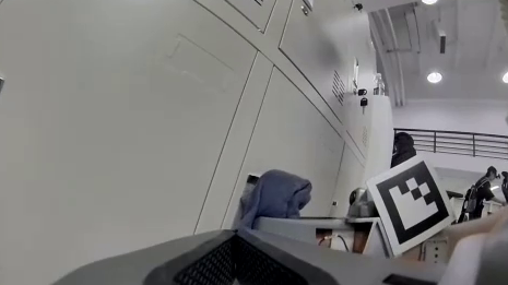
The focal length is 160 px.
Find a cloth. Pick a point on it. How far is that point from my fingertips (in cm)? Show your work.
Where the fingertips would meet: pixel (246, 221), depth ~ 11.0 cm
Cloth: pixel (279, 194), depth ~ 17.7 cm
Forward = object depth - fingertip depth = 17.7 - 11.0 = 6.7 cm
Right of the fingertips ~ 4.2 cm
Down from the fingertips ~ 0.2 cm
Straight-line distance = sqrt(forward**2 + right**2 + down**2) = sqrt(6.7**2 + 4.2**2 + 0.2**2) = 7.9 cm
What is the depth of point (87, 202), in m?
0.100
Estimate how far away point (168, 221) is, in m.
0.141
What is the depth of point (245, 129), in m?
0.185
